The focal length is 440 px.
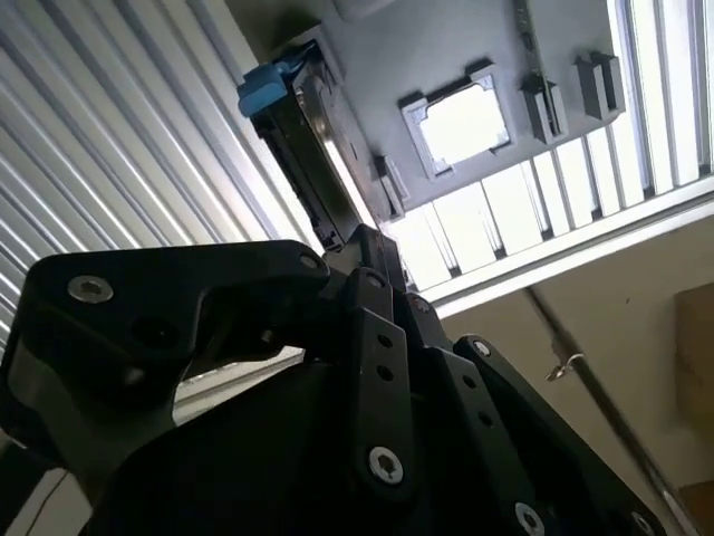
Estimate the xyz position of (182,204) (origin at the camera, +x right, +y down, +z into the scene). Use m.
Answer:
(-0.131, -0.047, 0.332)

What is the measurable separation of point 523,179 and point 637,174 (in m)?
0.086

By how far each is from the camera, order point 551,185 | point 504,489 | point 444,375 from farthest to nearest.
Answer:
point 551,185 → point 444,375 → point 504,489

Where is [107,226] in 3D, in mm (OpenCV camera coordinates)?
(-194, -32, 341)

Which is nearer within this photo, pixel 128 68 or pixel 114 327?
pixel 114 327

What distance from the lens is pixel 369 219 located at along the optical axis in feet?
0.588

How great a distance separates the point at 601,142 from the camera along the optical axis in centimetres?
31.3

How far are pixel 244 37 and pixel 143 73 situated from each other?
0.235ft

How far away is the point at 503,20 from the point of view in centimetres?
26.4

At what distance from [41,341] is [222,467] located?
0.034m

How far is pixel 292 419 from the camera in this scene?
0.073m

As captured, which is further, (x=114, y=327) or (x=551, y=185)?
(x=551, y=185)

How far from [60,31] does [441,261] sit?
303 mm

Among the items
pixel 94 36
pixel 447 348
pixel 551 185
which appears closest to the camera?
pixel 447 348

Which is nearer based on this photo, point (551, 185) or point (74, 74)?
point (74, 74)

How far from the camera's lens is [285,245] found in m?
0.109

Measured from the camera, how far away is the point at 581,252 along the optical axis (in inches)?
14.05

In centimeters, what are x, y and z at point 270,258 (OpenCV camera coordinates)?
(-2.0, -0.2, 10.2)

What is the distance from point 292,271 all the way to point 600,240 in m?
0.332

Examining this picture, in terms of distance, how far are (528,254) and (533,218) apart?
0.103 ft

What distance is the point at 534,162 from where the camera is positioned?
31.9cm

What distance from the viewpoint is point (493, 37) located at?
0.268 m

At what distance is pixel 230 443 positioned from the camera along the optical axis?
0.211ft
